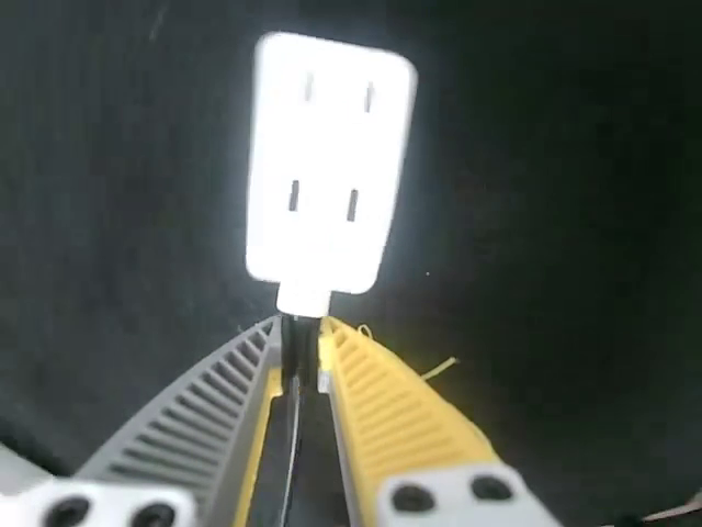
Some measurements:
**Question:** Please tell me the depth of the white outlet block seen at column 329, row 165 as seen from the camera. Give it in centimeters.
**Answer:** 10.8 cm or so.

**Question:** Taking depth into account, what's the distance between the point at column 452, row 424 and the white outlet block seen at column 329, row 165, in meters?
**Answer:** They're about 0.058 m apart.

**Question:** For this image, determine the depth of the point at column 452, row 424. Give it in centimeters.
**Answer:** 9.1 cm.

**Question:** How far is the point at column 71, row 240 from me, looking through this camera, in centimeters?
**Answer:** It's roughly 15.2 cm from the lens.

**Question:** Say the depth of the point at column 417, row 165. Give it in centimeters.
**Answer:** Somewhere near 14.5 cm.

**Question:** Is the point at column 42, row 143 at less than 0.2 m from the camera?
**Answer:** Yep.

